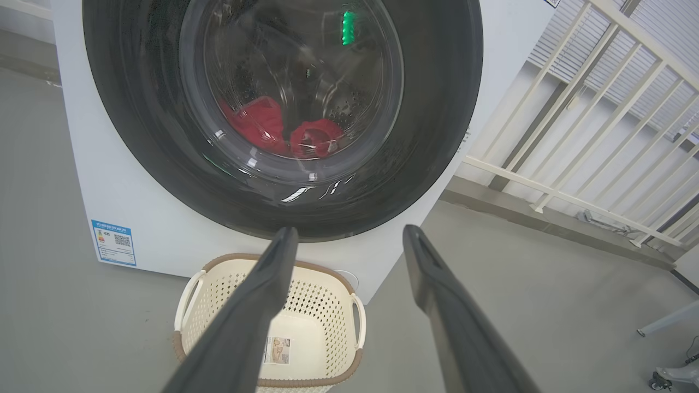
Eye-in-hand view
point 551,221 further than 1100 mm from cam
Reply YES or NO. YES
Order point 450,124 and point 599,353 by distance to the camera: which is closest? Reply in plain English. Point 450,124 is closest.
Which has more distance from the camera: point 550,157 or point 492,45? Reply in plain English. Point 550,157.
how far point 497,216 from point 550,157
(Unit: millimeters) Reply in plain English. About 410 mm, straight-line.
I want the depth gap: how far behind point 378,329 is point 497,216? (Unit: millimeters) Reply in plain English. Point 497,216 is farther by 861 mm.
